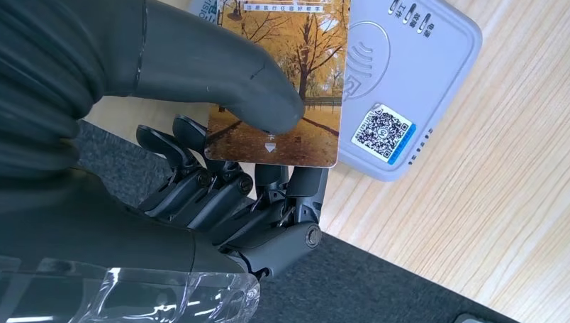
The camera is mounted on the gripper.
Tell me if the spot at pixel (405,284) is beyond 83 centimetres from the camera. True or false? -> True.
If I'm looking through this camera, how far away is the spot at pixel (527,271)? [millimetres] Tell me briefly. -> The camera is separated from the spot at pixel (527,271) by 203 millimetres.
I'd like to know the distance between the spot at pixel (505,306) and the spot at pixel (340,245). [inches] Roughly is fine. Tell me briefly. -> Straight-line distance, the spot at pixel (505,306) to the spot at pixel (340,245): 34 inches.
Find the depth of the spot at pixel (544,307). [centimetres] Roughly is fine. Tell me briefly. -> From where the picture was taken, the spot at pixel (544,307) is about 21 centimetres away.
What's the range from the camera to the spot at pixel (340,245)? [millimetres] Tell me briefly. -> From the viewpoint of this photo, the spot at pixel (340,245) is 1048 millimetres away.
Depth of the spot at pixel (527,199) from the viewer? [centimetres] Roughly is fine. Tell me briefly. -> The spot at pixel (527,199) lies at roughly 19 centimetres from the camera.
